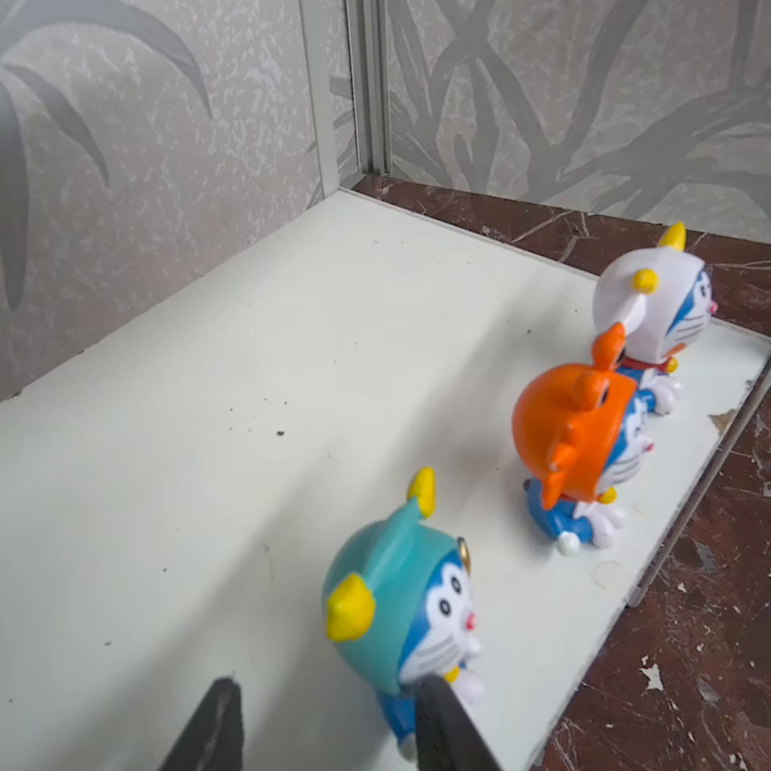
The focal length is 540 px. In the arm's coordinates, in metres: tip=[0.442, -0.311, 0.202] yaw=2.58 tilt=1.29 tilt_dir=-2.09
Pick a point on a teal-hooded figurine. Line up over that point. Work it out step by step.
Teal-hooded figurine: pixel (399, 609)
Where the gripper would land: (344, 758)
Error right in the picture ~ 0.014 m
Error up in the picture ~ 0.009 m
Picture right, in the arm's axes = (cos(yaw), sin(yaw)) = (cos(2.58), sin(2.58)) = (-0.846, 0.533)
Picture up, in the arm's axes = (-sin(yaw), cos(yaw)) = (-0.533, -0.846)
Move = error right * picture right + error up * picture up = 0.014 * (-0.846, 0.533) + 0.009 * (-0.533, -0.846) = (-0.017, 0.000) m
New position = tip + move = (0.442, -0.311) + (-0.017, 0.000) = (0.425, -0.311) m
Distance to move = sqrt((-0.017)**2 + 0.000**2) = 0.017 m
Lined up already (within 0.02 m)? 0.017 < 0.02, so yes
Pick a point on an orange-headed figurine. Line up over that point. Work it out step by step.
Orange-headed figurine: pixel (581, 439)
Where the gripper would land: (344, 758)
Error right in the picture ~ 0.054 m
Error up in the picture ~ 0.040 m
Picture right, in the arm's axes = (cos(yaw), sin(yaw)) = (cos(2.58), sin(2.58)) = (-0.846, 0.533)
Picture up, in the arm's axes = (-sin(yaw), cos(yaw)) = (-0.533, -0.846)
Move = error right * picture right + error up * picture up = 0.054 * (-0.846, 0.533) + 0.040 * (-0.533, -0.846) = (-0.067, -0.005) m
New position = tip + move = (0.442, -0.311) + (-0.067, -0.005) = (0.375, -0.316) m
Distance to move = sqrt((-0.067)**2 + (-0.005)**2) = 0.067 m
Lined up already (within 0.02 m)? 0.067 >= 0.02, so no
